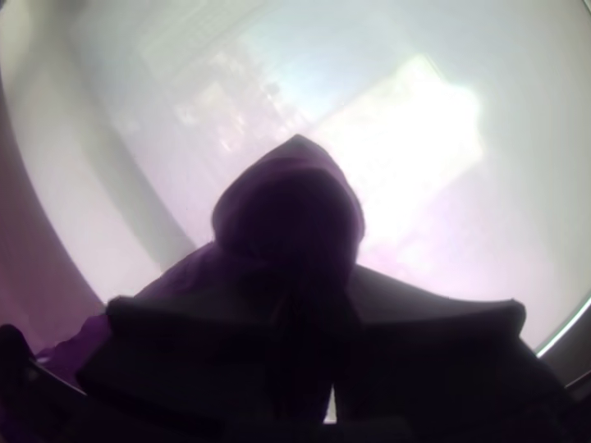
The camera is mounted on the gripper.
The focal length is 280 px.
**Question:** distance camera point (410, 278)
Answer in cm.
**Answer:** The camera is 44.9 cm from point (410, 278).

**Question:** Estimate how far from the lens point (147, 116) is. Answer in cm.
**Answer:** 39.7 cm.

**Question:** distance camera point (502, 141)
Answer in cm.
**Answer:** Maybe 37.2 cm.

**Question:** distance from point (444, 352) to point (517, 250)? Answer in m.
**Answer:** Around 0.560 m, point to point.

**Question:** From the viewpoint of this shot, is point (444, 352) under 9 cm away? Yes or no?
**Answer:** Yes

